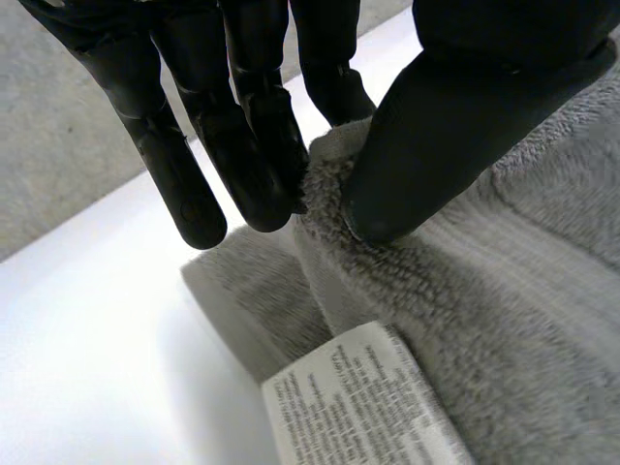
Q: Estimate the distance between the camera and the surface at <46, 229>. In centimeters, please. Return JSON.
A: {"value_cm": 53.8}
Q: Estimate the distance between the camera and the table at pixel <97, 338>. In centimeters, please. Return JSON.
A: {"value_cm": 29.9}
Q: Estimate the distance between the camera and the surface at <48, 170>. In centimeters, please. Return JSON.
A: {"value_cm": 52.5}
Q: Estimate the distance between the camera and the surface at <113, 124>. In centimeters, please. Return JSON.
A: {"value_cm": 55.6}
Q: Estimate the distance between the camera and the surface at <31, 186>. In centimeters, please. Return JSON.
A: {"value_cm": 51.8}
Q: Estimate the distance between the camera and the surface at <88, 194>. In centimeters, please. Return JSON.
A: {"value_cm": 56.0}
